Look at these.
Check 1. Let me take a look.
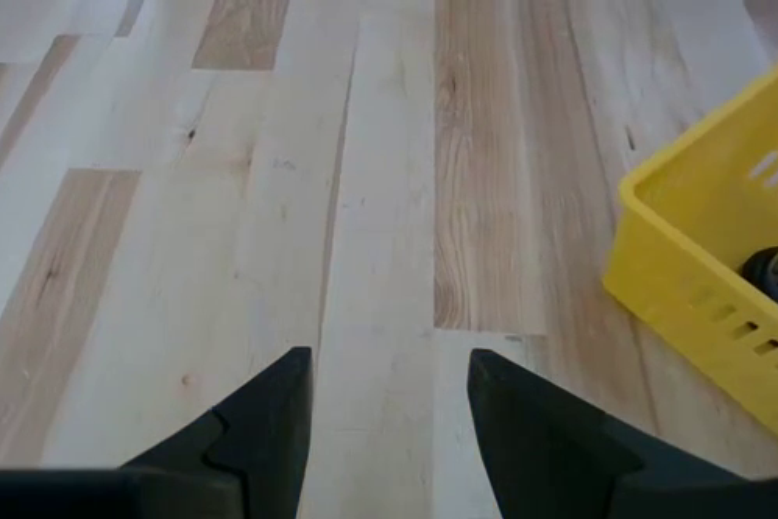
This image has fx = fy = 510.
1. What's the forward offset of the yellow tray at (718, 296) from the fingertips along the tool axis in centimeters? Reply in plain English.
Approx. 4.3 cm.
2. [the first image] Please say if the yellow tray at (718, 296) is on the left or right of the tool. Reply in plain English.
Right, that's it.
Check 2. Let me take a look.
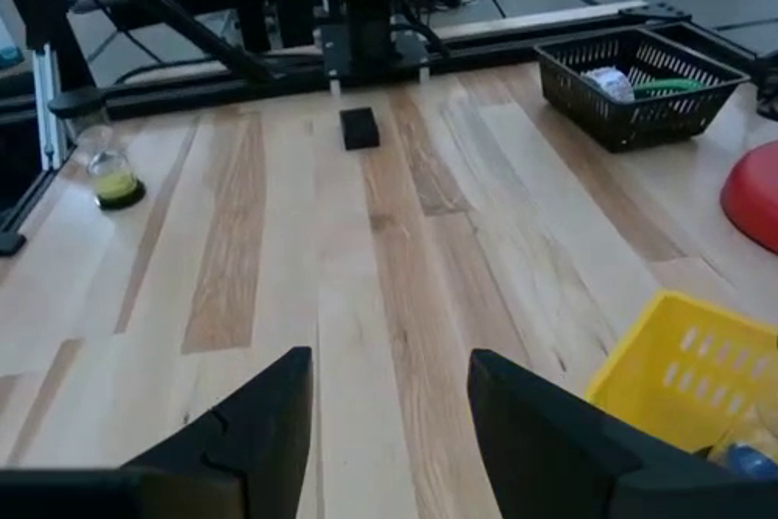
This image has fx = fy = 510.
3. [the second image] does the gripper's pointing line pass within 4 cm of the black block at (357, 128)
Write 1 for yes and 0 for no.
1
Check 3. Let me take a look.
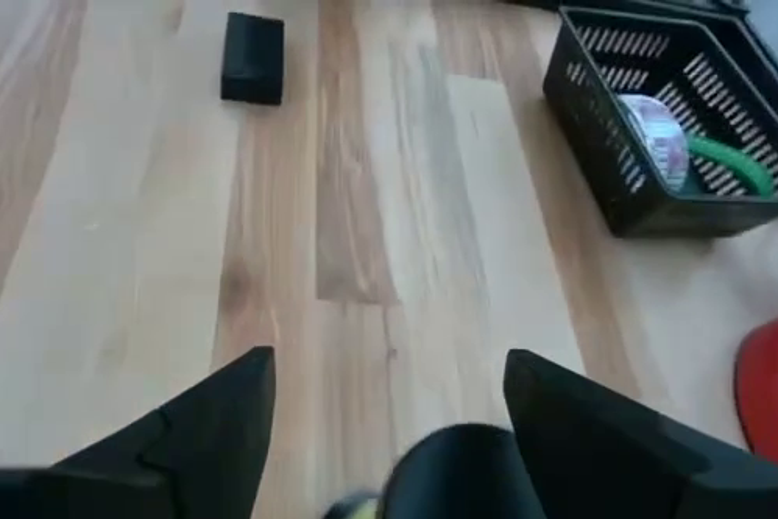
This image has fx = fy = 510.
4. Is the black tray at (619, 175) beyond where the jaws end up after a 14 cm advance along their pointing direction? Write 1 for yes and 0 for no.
1
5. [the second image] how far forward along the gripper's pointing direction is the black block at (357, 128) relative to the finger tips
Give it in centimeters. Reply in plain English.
The black block at (357, 128) is 42.7 cm ahead.
